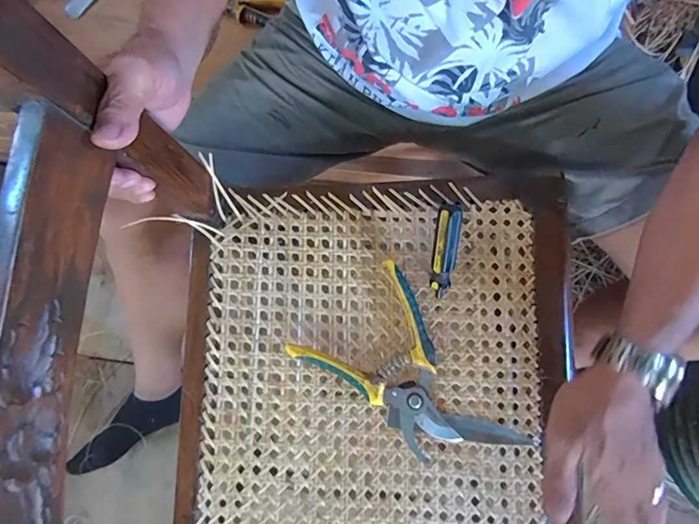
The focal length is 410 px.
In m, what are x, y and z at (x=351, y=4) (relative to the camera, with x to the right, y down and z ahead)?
(0.002, -0.223, 0.354)

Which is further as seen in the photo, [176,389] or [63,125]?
[176,389]

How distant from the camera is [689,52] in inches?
22.12

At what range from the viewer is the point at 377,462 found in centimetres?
40.3

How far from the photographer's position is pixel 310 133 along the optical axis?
0.498 meters

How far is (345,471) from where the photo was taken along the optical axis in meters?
0.403

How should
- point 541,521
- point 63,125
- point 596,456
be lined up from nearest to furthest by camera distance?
1. point 63,125
2. point 596,456
3. point 541,521

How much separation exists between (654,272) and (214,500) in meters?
0.453

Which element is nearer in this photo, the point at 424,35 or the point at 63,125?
the point at 63,125

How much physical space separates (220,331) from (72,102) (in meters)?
0.249

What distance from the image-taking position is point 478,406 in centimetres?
40.7

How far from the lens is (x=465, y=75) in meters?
0.374

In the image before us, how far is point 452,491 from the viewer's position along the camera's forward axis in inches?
15.63

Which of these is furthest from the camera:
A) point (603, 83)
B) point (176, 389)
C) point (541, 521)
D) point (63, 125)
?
point (176, 389)

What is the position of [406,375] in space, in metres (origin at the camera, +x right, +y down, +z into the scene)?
(0.057, 0.114, 0.412)

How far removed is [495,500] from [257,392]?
25.5 centimetres

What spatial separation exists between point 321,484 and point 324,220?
0.871 feet

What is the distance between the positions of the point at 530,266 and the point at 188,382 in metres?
0.376

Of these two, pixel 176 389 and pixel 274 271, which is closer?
pixel 274 271

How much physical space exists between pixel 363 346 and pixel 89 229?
0.263 m

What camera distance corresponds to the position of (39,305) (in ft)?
0.777

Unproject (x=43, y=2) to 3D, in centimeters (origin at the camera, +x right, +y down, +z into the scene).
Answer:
(-46.5, -39.4, 62.0)

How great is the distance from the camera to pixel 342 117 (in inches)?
19.63
